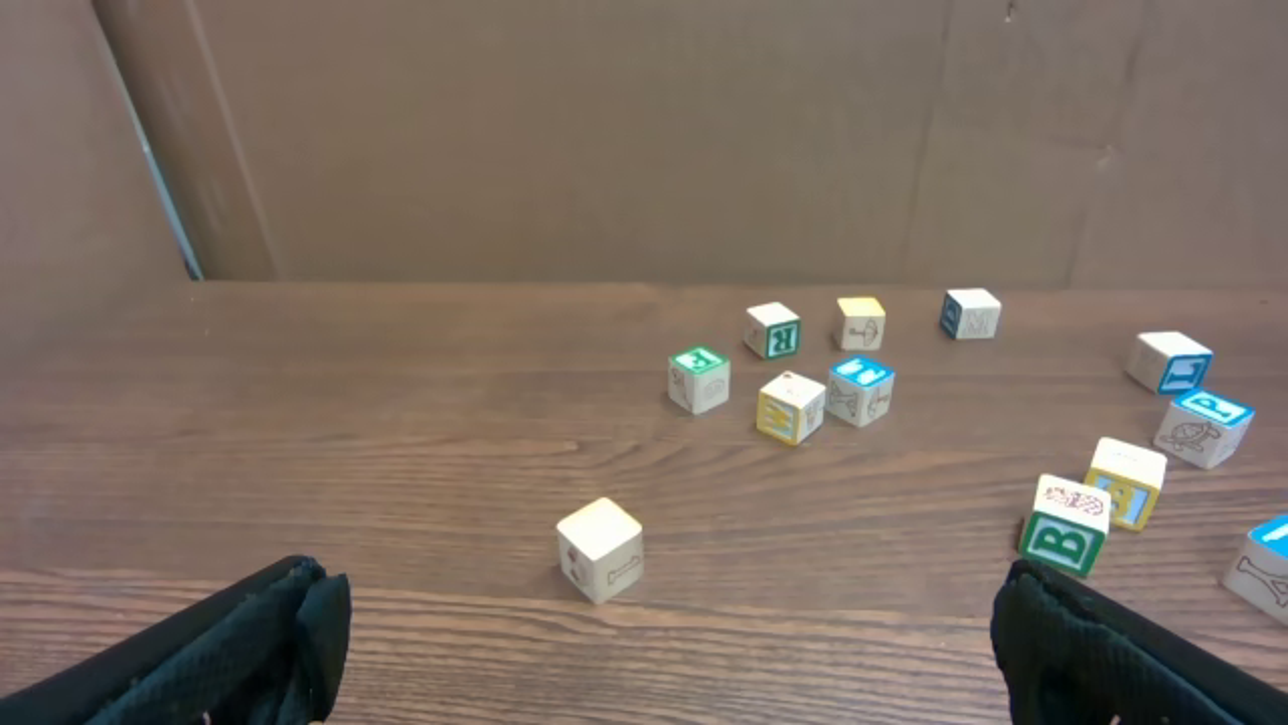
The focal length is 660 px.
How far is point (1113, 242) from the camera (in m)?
0.568
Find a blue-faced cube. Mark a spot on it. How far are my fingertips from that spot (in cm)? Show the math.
Where the fingertips would meet: at (639, 596), depth ~ 9.5 cm
Blue-faced cube: at (1210, 419), depth ~ 35.8 cm
Forward = object depth - fingertip depth = 35.8 - 9.5 = 26.3 cm
Right of the fingertips ~ 31.3 cm
Down from the fingertips ~ -0.3 cm
Distance = sqrt(forward**2 + right**2 + down**2) = sqrt(26.3**2 + 31.3**2 + (-0.3)**2) = 40.9 cm
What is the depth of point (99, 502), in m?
0.374
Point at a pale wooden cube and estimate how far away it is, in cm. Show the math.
Position in the image: (600, 534)
Opposite edges: (564, 573), (638, 524)
Apparent size = sqrt((638 - 564)**2 + (573 - 524)**2) = 89 px
Actual size ~ 4.2 cm
Distance = focal length * actual size / apparent size = 660 * 4.2 / 89 = 31.1 cm
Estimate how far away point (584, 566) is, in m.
0.294
